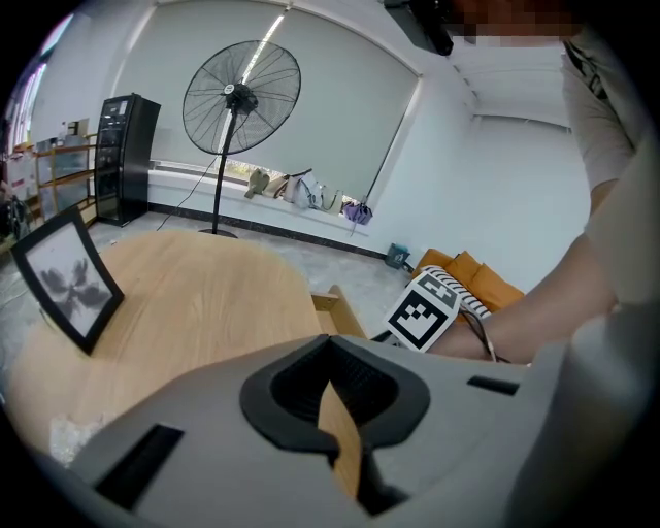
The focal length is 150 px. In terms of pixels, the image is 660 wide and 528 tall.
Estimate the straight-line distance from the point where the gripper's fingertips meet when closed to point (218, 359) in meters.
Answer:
0.170

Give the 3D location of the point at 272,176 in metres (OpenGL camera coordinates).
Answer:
(-0.530, 0.820, -1.388)

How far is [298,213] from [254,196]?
46.9cm

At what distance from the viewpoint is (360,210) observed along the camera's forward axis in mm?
1747

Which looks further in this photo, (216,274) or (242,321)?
(216,274)

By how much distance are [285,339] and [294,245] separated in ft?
4.627

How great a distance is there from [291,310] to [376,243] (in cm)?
197.2

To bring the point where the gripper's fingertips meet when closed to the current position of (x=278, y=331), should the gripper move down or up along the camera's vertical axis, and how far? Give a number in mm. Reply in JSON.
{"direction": "down", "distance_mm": 61}

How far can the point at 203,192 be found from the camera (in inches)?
46.16

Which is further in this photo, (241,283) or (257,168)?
(257,168)

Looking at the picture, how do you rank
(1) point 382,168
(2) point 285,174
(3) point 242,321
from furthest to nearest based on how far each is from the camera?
(1) point 382,168, (2) point 285,174, (3) point 242,321

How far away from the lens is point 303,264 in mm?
1348

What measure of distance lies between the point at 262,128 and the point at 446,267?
219.8cm

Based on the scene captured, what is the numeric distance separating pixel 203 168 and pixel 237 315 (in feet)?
5.994

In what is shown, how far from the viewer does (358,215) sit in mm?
1765

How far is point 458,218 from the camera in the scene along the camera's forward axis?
173.7 cm

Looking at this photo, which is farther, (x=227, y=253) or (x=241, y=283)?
(x=227, y=253)

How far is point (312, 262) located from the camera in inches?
56.62

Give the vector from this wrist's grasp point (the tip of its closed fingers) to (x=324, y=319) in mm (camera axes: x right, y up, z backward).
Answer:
(-15, -125, -341)

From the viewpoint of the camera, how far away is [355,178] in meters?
1.713

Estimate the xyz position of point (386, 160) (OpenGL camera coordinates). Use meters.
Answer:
(0.730, 1.224, -1.657)

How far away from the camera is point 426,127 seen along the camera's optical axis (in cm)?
134.6

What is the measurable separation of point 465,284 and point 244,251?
6.441 ft

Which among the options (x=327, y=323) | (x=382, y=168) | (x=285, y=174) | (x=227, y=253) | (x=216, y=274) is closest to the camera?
(x=216, y=274)

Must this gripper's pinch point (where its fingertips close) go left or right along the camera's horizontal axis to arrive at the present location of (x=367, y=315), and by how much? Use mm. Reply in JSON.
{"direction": "right", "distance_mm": 290}

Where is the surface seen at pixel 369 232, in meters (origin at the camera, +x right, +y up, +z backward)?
(0.551, 0.352, -1.939)

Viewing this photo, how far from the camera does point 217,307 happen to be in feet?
0.712
